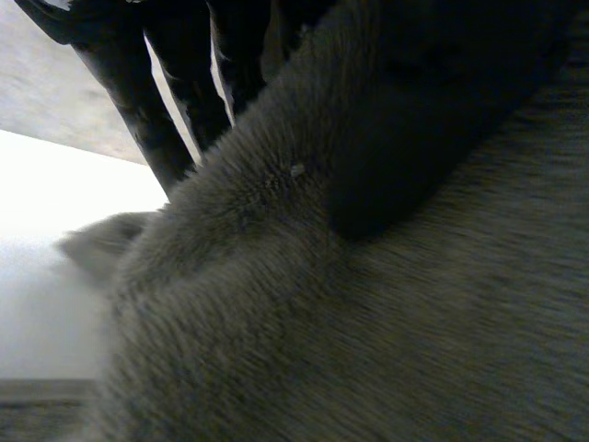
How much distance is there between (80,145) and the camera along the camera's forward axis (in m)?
0.677

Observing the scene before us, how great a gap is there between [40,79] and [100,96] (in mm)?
102

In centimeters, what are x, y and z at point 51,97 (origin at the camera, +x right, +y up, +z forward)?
(-41.4, 21.5, 60.6)

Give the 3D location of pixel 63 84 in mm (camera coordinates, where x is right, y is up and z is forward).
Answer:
(-399, 240, 614)

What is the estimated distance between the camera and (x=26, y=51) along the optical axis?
1.822ft

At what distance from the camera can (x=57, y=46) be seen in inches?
23.09

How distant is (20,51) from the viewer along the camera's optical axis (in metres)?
0.550

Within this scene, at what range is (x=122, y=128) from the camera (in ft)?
2.404

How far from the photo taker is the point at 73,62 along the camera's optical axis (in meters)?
0.613

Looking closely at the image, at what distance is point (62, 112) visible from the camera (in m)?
0.630

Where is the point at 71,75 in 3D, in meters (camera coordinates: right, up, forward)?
(-0.387, 0.256, 0.619)

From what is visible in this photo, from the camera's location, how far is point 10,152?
0.488m

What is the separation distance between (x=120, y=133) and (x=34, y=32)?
214mm

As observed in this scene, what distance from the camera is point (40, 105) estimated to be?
1.969 ft
